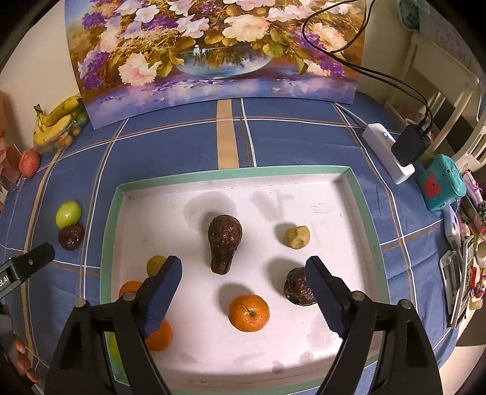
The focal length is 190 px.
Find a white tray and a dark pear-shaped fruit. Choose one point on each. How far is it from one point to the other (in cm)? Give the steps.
White tray: pixel (231, 175), depth ≈ 20.3 cm
Dark pear-shaped fruit: pixel (224, 242), depth ≈ 16.3 cm
Offset in the image plane ≈ 6.7 cm
Depth offset = 20.3 − 16.3 = 4.0 cm
Straight-line distance = √(offset in the image plane² + depth offset²) = √(6.7² + 4.0²) = 7.8 cm
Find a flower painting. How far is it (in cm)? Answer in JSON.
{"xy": [213, 55], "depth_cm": 23.6}
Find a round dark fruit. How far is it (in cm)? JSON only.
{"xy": [299, 290], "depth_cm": 14.1}
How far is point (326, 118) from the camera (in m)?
0.290
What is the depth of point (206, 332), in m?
0.150
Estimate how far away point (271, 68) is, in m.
0.263
